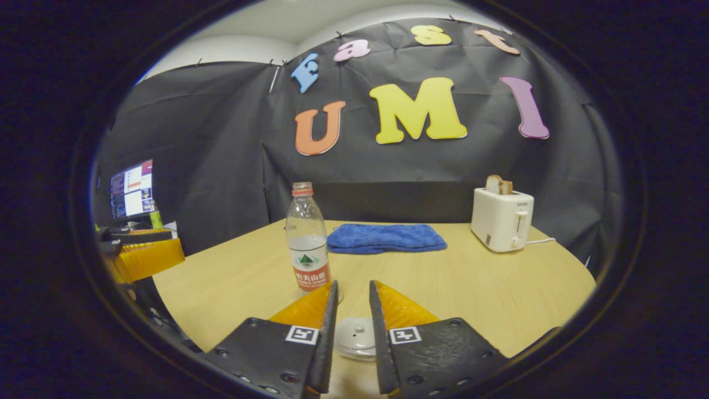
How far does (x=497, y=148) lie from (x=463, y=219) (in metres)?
0.33

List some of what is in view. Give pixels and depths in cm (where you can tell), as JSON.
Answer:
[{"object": "teapot", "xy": [356, 339]}, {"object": "table", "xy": [476, 287], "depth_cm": 26.1}]

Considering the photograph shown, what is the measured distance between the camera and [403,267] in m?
0.39

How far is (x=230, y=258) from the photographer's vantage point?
469 mm

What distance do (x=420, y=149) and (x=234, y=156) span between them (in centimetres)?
95.6

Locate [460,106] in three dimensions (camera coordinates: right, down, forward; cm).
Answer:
(38.0, -43.2, 44.2)

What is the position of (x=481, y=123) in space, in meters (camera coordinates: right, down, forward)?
(0.440, -0.356, 0.424)

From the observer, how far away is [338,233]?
589 millimetres

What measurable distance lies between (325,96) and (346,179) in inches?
19.96

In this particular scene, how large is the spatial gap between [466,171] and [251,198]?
1.03m

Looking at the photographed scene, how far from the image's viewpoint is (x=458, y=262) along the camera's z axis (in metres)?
0.37

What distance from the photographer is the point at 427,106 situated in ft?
1.66

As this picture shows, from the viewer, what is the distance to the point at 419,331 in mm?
64

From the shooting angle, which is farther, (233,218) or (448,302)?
(233,218)

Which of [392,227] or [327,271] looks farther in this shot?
[392,227]

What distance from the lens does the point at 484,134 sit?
17.07 inches

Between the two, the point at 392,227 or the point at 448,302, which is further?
the point at 392,227

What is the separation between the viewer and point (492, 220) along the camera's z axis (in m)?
0.36
